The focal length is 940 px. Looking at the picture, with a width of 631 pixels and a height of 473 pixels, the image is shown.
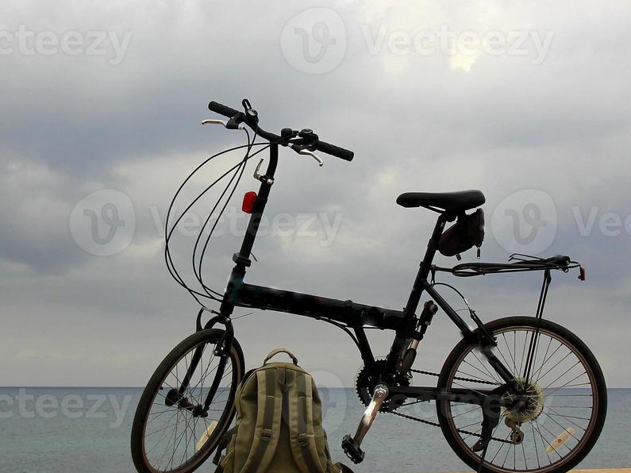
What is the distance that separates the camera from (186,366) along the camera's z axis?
4786 mm

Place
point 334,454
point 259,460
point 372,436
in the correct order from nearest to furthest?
point 259,460 → point 334,454 → point 372,436

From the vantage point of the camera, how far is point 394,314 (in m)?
4.92

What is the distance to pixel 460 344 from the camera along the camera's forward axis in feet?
16.3

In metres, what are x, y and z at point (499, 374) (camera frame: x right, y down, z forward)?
(0.98, 0.74, 4.94)

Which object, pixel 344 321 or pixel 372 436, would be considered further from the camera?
pixel 372 436

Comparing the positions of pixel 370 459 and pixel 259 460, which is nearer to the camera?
pixel 259 460

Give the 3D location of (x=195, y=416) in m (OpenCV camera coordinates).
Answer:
(-0.60, 0.91, 4.80)

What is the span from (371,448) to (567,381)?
37.9 m

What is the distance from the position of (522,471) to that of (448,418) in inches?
20.1

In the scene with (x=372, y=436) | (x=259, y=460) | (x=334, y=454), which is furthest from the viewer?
(x=372, y=436)

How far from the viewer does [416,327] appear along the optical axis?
493 cm

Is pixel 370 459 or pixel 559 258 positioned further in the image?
pixel 370 459

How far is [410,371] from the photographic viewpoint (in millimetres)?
4897

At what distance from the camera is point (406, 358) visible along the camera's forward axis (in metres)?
4.90

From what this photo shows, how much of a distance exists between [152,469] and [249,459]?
2.27 feet

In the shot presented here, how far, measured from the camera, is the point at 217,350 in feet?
16.0

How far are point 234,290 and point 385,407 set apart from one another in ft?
3.22

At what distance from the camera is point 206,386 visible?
4.86 m

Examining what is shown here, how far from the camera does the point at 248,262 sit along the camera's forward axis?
484cm

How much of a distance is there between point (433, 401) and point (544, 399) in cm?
58

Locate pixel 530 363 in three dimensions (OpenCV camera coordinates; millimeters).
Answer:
(1139, 678, 4936)

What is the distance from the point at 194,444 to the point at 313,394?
83 centimetres
